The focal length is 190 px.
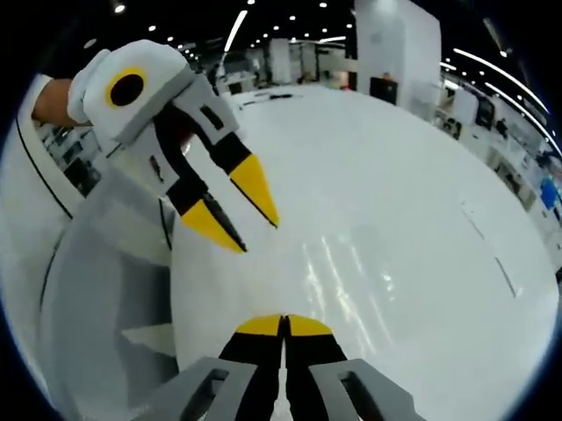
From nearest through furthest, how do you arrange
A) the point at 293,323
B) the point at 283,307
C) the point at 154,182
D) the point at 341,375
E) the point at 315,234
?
1. the point at 341,375
2. the point at 293,323
3. the point at 154,182
4. the point at 283,307
5. the point at 315,234

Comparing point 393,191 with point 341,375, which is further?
point 393,191

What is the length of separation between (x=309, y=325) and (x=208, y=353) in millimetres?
149

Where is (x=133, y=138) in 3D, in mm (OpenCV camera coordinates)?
(-110, -62, 93)

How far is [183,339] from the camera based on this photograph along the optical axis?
6.63 inches

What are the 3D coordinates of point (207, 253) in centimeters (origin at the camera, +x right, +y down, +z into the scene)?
(-10.7, 4.6, 25.0)

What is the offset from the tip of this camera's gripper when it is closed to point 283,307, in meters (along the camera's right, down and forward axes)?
(-0.010, 0.039, 0.062)

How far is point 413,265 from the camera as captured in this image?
191mm

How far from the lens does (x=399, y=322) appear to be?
5.97 inches

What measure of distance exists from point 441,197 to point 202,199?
38.5 cm

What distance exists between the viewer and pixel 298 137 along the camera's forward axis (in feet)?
1.53

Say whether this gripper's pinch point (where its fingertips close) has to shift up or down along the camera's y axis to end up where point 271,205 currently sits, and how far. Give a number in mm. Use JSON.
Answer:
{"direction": "up", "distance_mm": 68}

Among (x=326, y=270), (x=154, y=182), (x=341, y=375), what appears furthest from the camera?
(x=326, y=270)

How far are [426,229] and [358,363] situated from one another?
261 millimetres

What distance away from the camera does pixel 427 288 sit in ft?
0.55

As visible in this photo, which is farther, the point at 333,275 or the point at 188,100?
the point at 333,275

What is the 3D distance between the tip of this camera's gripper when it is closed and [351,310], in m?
0.09

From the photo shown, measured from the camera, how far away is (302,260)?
0.23 meters

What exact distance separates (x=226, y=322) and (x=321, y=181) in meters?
0.27

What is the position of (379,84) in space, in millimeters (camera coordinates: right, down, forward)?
(1137, -1606, 1491)

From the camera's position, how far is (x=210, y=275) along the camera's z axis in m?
0.23

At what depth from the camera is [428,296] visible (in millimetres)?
160

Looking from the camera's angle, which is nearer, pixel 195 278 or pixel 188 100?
pixel 188 100

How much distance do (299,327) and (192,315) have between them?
0.17 m

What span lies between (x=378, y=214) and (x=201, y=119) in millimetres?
257

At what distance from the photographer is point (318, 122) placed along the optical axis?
1.762ft

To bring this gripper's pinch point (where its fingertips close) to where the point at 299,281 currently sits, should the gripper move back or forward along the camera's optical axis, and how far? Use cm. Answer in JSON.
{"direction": "forward", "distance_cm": 8.0}
